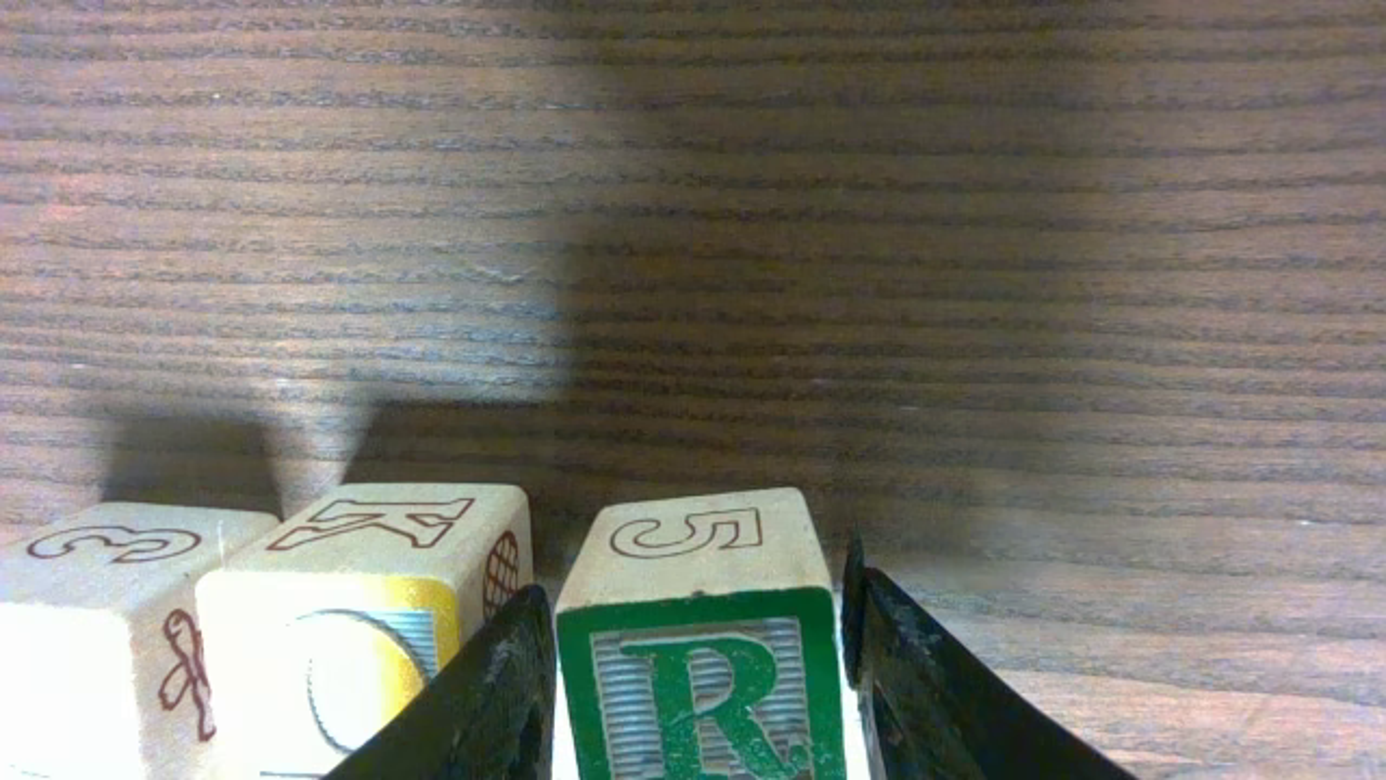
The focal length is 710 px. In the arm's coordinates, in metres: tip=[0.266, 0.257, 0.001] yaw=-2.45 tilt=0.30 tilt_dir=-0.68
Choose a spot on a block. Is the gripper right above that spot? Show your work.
Block: at (696, 599)
Spot straight below the gripper: (684, 645)
Gap right in the image ≈ 0.002 m
Gap up in the image ≈ 0.014 m
Image right, in the arm's axes = (cos(yaw), sin(yaw)) = (cos(-2.45), sin(-2.45)) = (-0.770, -0.638)
Image up, in the arm's axes = (-sin(yaw), cos(yaw)) = (0.638, -0.770)
Move = gap right * image right + gap up * image up = 0.002 * (-0.770, -0.638) + 0.014 * (0.638, -0.770) = (0.007, -0.012) m
Goal = tip + move = (0.266, 0.257) + (0.007, -0.012) = (0.273, 0.245) m
Distance to move = sqrt(0.007^2 + (-0.012)^2) = 0.014 m
Lined up (within 0.02 m)? 0.014 < 0.02, so yes
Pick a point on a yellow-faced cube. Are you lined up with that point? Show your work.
Yellow-faced cube: at (343, 607)
Spot straight below the gripper: (684, 645)
Gap right in the image ≈ -0.036 m
Gap up in the image ≈ 0.013 m
Image right, in the arm's axes = (cos(yaw), sin(yaw)) = (cos(-2.45), sin(-2.45)) = (-0.770, -0.638)
Image up, in the arm's axes = (-sin(yaw), cos(yaw)) = (0.638, -0.770)
Move = gap right * image right + gap up * image up = -0.036 * (-0.770, -0.638) + 0.013 * (0.638, -0.770) = (0.036, 0.013) m
Goal = tip + move = (0.266, 0.257) + (0.036, 0.013) = (0.302, 0.270) m
Distance to move = sqrt(0.036^2 + 0.013^2) = 0.038 m
Lined up (within 0.02 m)? 0.038 >= 0.02, so no
